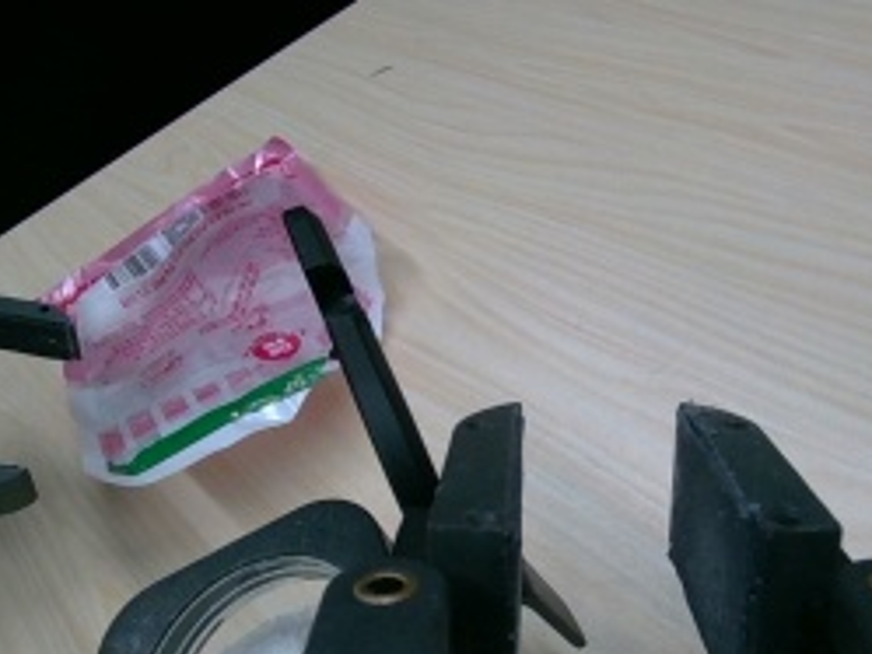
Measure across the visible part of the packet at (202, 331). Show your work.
True span ≈ 15.1 cm
Edge pixels: (76, 419), (361, 223)
Span in pixels = √((361 - 76)² + (419 - 223)²) = 346 px
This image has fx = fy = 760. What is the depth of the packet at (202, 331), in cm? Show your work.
Depth = focal length · true span / span in pixels = 760 · 15.1 / 346 = 33.2 cm
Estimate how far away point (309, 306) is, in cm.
32.8
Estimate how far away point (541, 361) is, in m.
0.314
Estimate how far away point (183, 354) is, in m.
0.325
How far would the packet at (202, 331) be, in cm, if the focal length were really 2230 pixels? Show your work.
Depth = focal length · true span / span in pixels = 2230 · 15.1 / 346 = 97.3 cm
